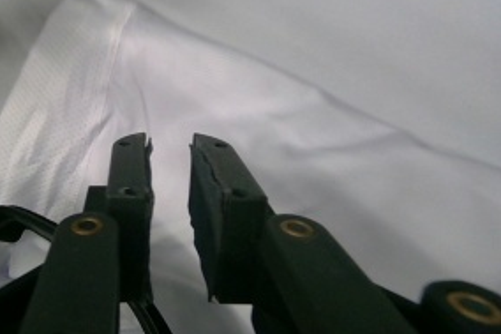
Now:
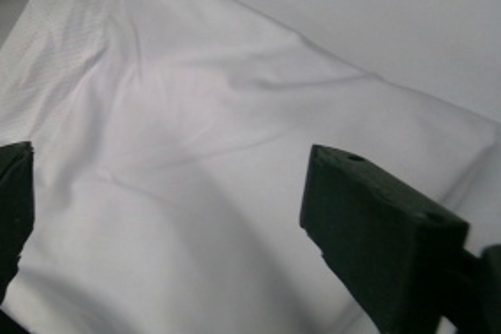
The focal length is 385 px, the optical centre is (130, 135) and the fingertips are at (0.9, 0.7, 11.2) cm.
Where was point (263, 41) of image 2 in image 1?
[282, 99]
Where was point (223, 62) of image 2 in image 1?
[240, 125]
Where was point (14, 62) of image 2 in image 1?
[16, 137]
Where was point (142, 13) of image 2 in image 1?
[146, 73]
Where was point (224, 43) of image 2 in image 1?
[240, 103]
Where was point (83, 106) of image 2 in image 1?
[95, 178]
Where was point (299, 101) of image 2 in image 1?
[330, 170]
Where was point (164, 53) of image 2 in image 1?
[175, 117]
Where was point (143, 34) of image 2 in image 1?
[150, 96]
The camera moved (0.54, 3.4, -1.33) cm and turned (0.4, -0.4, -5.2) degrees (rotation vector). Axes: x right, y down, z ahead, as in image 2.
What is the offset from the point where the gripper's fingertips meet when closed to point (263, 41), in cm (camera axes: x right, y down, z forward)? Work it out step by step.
In image 1: (282, 99)
Lens distortion: small
Without the rotation = (282, 99) rotated by (-0.4, 0.4, 5.2) degrees = (288, 116)
Shift in y = 116 - 41 = 75 px
Pixels from centre = 116 - 135 = -19 px
Depth = (focal length * move down - pixels from centre * move ahead) / shift = (385 * 3.4 - (-19) * (-1.33)) / 75 = (1309 - 25.27) / 75 = 1283.73 / 75 = 17.1 cm
Right of the camera = (x - centre x) * depth / focal length = (263 - 130) * 17.1 / 385 = 5.9 cm
Down from the camera = (y - centre y) * depth / focal length = (41 - 135) * 17.1 / 385 = -4.2 cm
Offset = (right, down, depth) - fingertips = (5.9, -4.2, 17.1) - (0.9, 0.7, 11.2) = (5.0, -4.9, 5.9) cm
Between the fingers? no
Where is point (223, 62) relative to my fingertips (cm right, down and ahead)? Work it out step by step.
In image 1: (240, 125)
Lens distortion: small
Without the rotation = (240, 125) rotated by (-0.4, 0.4, 5.2) degrees = (243, 138)
Shift in y = 138 - 62 = 76 px
Pixels from centre = 138 - 135 = 3 px
Depth = (focal length * move down - pixels from centre * move ahead) / shift = (385 * 3.4 - 3 * (-1.33)) / 76 = (1309 - (-3.99)) / 76 = 1312.99 / 76 = 17.3 cm
Right of the camera = (x - centre x) * depth / focal length = (223 - 130) * 17.3 / 385 = 4.2 cm
Down from the camera = (y - centre y) * depth / focal length = (62 - 135) * 17.3 / 385 = -3.3 cm
Offset = (right, down, depth) - fingertips = (4.2, -3.3, 17.3) - (0.9, 0.7, 11.2) = (3.3, -4.0, 6.1) cm
Between the fingers? no
